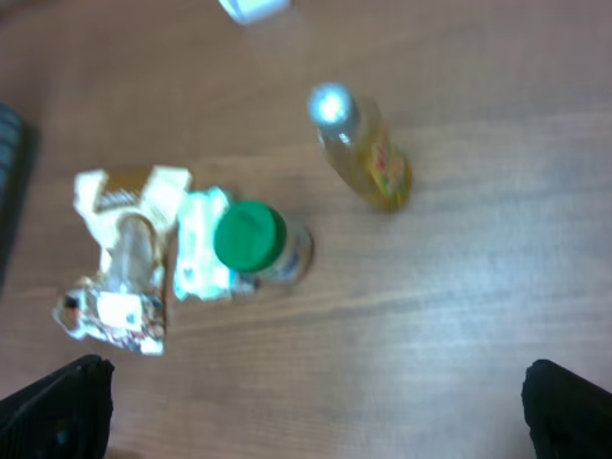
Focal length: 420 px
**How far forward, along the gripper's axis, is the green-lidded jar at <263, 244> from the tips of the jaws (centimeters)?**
25.0

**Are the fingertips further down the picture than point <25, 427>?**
no

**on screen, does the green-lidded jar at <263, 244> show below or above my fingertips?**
above

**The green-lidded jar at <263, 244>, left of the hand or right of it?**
left

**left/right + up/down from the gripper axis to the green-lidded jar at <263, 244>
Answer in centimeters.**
5.7 to the left; 9.2 down

